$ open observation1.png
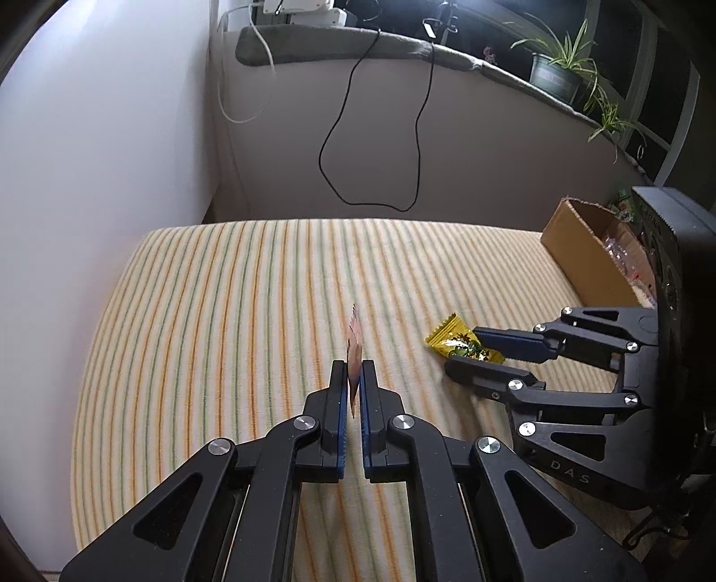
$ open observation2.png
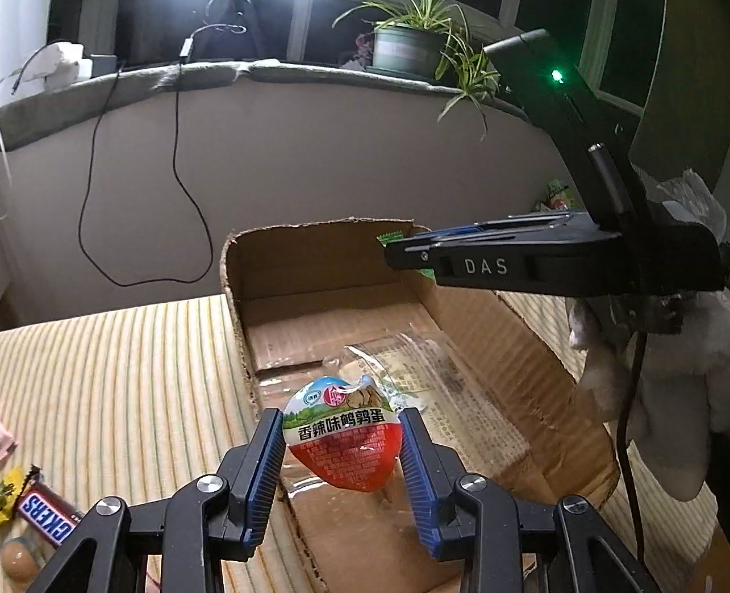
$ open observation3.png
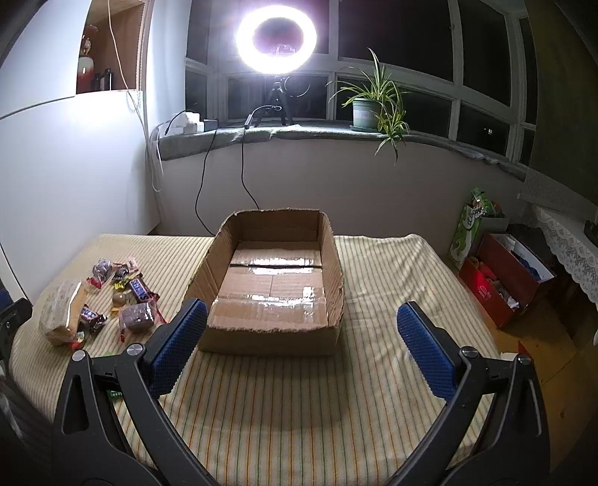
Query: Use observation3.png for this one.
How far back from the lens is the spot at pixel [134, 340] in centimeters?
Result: about 22.3 cm
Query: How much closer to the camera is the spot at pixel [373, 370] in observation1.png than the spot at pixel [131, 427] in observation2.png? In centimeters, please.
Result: 5.7 cm
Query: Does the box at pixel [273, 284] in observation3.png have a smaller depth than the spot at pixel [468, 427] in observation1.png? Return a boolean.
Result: false
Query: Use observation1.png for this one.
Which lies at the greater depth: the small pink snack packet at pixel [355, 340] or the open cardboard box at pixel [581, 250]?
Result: the open cardboard box
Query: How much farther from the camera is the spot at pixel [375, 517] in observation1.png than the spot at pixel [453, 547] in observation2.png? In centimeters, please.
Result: 3.7 cm
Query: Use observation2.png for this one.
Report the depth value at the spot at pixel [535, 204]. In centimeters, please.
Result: about 81.8 cm
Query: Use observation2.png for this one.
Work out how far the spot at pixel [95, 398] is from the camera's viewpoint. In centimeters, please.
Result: about 17.6 cm
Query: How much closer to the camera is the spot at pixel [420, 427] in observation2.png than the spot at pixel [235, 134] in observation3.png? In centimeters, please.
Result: 53.7 cm
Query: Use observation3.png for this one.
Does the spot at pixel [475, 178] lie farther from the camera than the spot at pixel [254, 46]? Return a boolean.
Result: true
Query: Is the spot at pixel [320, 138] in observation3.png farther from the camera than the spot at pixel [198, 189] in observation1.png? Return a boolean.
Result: true
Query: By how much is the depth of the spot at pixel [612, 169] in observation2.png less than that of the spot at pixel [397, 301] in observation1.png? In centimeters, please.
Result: 9.3 cm
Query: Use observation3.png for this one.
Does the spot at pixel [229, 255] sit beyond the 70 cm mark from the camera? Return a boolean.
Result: false
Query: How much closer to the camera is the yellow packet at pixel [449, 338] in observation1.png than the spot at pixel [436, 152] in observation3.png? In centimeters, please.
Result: 47.9 cm
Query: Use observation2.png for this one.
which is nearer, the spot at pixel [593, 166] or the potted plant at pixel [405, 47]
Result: the spot at pixel [593, 166]
